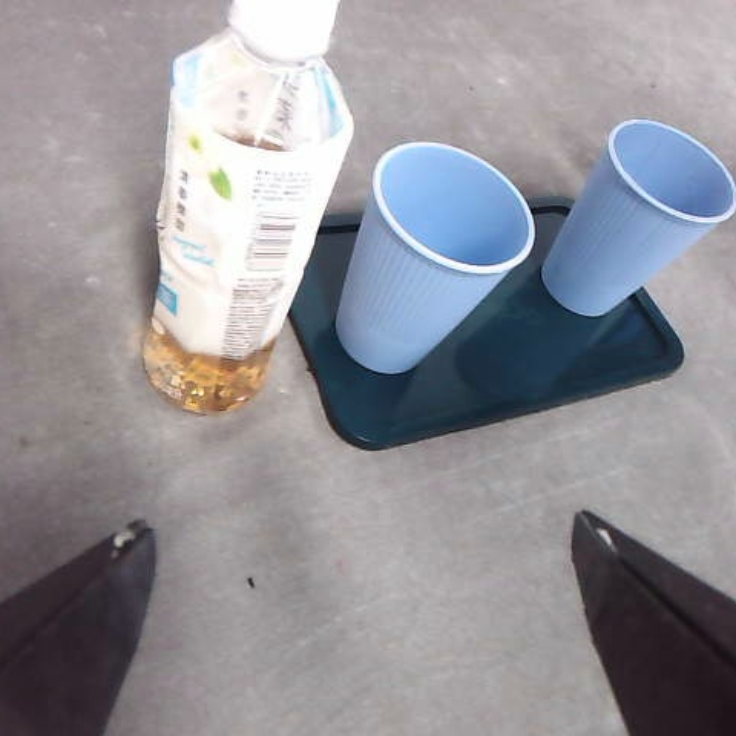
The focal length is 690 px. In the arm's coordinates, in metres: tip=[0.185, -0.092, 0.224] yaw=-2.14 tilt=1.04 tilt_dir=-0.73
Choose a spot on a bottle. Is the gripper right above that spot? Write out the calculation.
Bottle: pixel (259, 126)
Going straight down, the gripper lands: below the image
Error right in the image ≈ -0.029 m
Error up in the image ≈ 0.150 m
Image right, in the arm's axes = (cos(yaw), sin(yaw)) = (cos(-2.14), sin(-2.14)) = (-0.539, -0.842)
Image up, in the arm's axes = (-sin(yaw), cos(yaw)) = (0.842, -0.539)
Move = error right × image right + error up × image up = -0.029 × (-0.539, -0.842) + 0.150 × (0.842, -0.539) = (0.142, -0.056) m
Target = tip + move = (0.185, -0.092) + (0.142, -0.056) = (0.327, -0.148) m
Distance to move = √(0.142² + (-0.056)²) = 0.153 m
Lined up (within 0.02 m)? 0.153 ≥ 0.02, so no
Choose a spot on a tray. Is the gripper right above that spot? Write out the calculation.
Tray: pixel (523, 356)
Going straight down, the gripper lands: below the image
Error right in the image ≈ 0.155 m
Error up in the image ≈ 0.222 m
Image right, in the arm's axes = (cos(yaw), sin(yaw)) = (cos(-2.14), sin(-2.14)) = (-0.539, -0.842)
Image up, in the arm's axes = (-sin(yaw), cos(yaw)) = (0.842, -0.539)
Move = error right × image right + error up × image up = 0.155 × (-0.539, -0.842) + 0.222 × (0.842, -0.539) = (0.103, -0.250) m
Target = tip + move = (0.185, -0.092) + (0.103, -0.250) = (0.288, -0.342) m
Distance to move = √(0.103² + (-0.250)²) = 0.270 m
Lined up (within 0.02 m)? 0.270 ≥ 0.02, so no
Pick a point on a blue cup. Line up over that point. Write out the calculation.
Blue cup: pixel (448, 226)
Going straight down, the gripper lands: below the image
Error right in the image ≈ 0.079 m
Error up in the image ≈ 0.240 m
Image right, in the arm's axes = (cos(yaw), sin(yaw)) = (cos(-2.14), sin(-2.14)) = (-0.539, -0.842)
Image up, in the arm's axes = (-sin(yaw), cos(yaw)) = (0.842, -0.539)
Move = error right × image right + error up × image up = 0.079 × (-0.539, -0.842) + 0.240 × (0.842, -0.539) = (0.159, -0.196) m
Target = tip + move = (0.185, -0.092) + (0.159, -0.196) = (0.344, -0.288) m
Distance to move = √(0.159² + (-0.196)²) = 0.252 m
Lined up before moving (within 0.02 m)? 0.252 ≥ 0.02, so no
